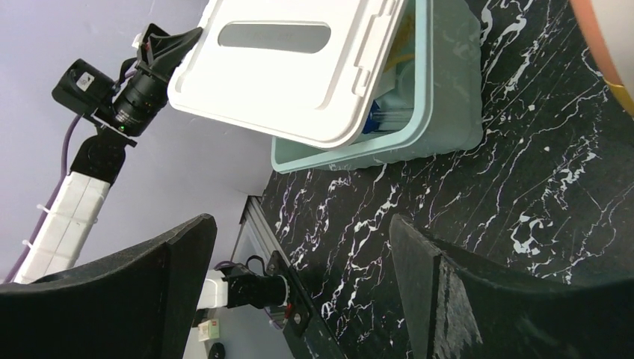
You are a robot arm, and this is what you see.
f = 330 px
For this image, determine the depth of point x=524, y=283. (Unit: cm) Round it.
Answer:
7 centimetres
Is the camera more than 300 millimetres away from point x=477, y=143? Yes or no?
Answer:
yes
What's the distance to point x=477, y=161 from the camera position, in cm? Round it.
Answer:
38 centimetres
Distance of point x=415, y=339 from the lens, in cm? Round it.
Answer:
11 centimetres
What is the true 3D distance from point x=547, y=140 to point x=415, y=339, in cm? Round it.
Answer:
31 centimetres
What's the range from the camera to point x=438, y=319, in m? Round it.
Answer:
0.09 metres
